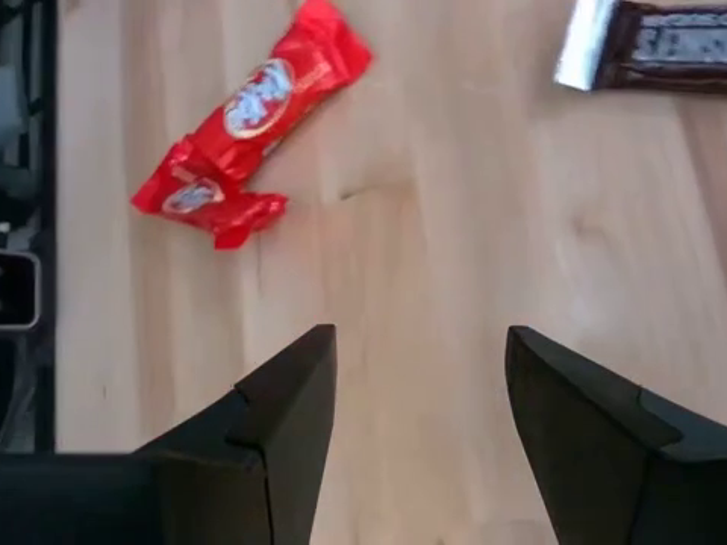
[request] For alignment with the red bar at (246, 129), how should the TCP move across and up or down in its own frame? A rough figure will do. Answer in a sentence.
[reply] 7 cm to the left and 4 cm up should do it.
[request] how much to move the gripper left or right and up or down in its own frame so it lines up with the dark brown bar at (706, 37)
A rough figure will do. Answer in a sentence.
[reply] The in-plane displacement from the gripper axis to the dark brown bar at (706, 37) amounts to 8 cm to the right and 7 cm up.
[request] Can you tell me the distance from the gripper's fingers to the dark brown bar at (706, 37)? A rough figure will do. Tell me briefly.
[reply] 12 cm from the fingertips.
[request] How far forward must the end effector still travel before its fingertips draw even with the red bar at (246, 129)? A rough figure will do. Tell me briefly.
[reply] Roughly 11 cm.
